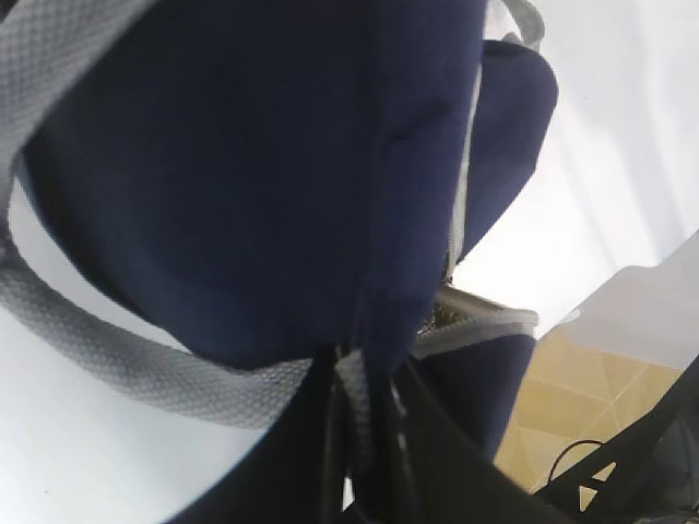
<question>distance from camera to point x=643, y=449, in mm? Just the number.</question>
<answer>513</answer>
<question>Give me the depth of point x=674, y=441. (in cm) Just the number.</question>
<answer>52.1</answer>
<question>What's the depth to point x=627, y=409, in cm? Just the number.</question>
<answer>159.5</answer>
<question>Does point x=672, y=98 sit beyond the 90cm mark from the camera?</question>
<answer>No.</answer>
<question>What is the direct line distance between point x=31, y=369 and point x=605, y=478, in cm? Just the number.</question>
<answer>52.1</answer>
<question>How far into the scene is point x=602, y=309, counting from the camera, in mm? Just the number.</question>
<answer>1110</answer>
